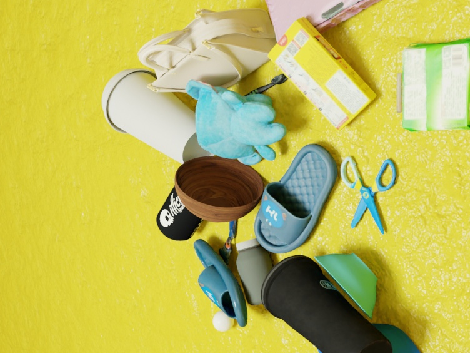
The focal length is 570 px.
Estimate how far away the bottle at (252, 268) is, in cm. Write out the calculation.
Opposite edges: (241, 241), (262, 304)
Real span across the view ≈ 11.3 cm
Span in the image = √((262 − 241)² + (304 − 241)²) = 66 px
Distance from the camera = focal length × real span ÷ span in the image = 570 × 11.3 ÷ 66 = 97.6 cm
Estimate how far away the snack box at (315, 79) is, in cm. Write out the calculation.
Opposite edges: (284, 34), (359, 113)
Real span across the view ≈ 15.3 cm
Span in the image = √((359 − 284)² + (113 − 34)²) = 109 px
Distance from the camera = focal length × real span ÷ span in the image = 570 × 15.3 ÷ 109 = 80.0 cm
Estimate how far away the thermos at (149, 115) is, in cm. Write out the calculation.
Opposite edges: (120, 71), (209, 156)
Real span across the view ≈ 22.5 cm
Span in the image = √((209 − 120)² + (156 − 71)²) = 123 px
Distance from the camera = focal length × real span ÷ span in the image = 570 × 22.5 ÷ 123 = 104.3 cm
